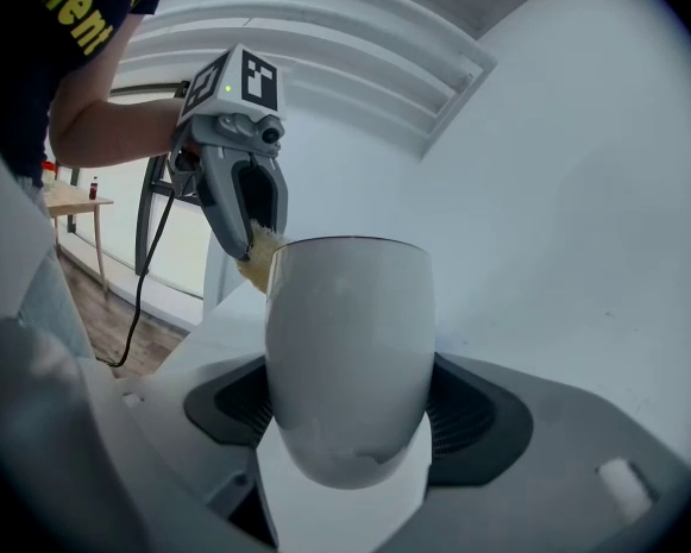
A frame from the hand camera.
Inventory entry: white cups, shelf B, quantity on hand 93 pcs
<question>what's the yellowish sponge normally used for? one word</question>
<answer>Cleaning</answer>
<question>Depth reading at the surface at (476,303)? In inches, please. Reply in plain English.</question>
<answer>The depth is 16.2 inches.</answer>
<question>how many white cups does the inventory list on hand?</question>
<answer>93 pcs</answer>
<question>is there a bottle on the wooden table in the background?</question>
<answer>Yes, a small dark bottle is standing on the table.</answer>
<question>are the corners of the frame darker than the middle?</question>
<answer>Yes, the corners fall off to dark, like a fisheye vignette.</answer>
